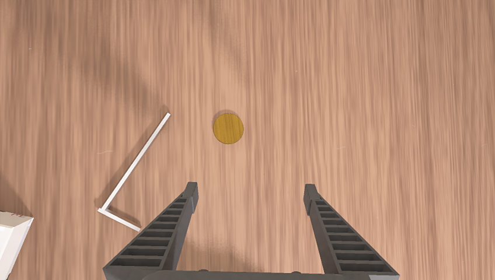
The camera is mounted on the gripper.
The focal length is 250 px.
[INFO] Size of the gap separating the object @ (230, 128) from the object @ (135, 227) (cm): 3.2 centimeters
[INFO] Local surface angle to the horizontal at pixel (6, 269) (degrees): 90°
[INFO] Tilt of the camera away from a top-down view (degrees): 17°
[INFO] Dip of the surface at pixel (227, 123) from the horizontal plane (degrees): 0°
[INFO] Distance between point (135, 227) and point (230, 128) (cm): 9.9 centimeters
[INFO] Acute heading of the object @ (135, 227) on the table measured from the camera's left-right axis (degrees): 58°
